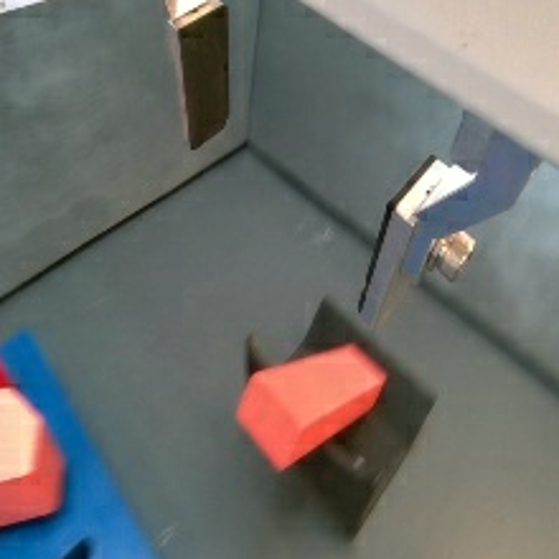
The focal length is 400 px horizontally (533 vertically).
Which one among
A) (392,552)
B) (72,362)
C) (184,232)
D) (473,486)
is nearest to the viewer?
(392,552)

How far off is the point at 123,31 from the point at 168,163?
133mm

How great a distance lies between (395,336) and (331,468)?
16.4cm

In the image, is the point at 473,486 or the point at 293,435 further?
the point at 473,486

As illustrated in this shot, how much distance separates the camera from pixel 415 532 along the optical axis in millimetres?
310

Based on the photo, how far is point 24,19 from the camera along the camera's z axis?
42.6 cm

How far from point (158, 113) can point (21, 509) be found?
39.0cm

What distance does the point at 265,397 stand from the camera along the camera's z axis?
0.779 ft

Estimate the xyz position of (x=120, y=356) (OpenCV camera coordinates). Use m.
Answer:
(-0.156, 0.057, 0.381)

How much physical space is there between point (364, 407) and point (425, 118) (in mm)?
280

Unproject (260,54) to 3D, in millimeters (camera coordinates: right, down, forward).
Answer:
(-29, -253, 596)

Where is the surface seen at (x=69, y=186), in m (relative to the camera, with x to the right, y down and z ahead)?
(-0.244, -0.081, 0.447)

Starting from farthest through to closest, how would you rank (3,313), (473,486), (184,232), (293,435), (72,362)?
(184,232)
(3,313)
(72,362)
(473,486)
(293,435)

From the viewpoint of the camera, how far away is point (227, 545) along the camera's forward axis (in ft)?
0.969

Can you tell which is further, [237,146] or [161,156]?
[237,146]

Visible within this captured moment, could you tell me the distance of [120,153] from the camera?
0.482m

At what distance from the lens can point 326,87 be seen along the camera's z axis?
53.6 cm

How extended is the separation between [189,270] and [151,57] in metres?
0.226

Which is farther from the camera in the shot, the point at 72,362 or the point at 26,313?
the point at 26,313

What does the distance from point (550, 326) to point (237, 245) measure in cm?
32.9

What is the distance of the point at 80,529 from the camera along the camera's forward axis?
247 mm

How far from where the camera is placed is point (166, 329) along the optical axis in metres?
0.404

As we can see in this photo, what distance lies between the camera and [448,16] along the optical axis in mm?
65
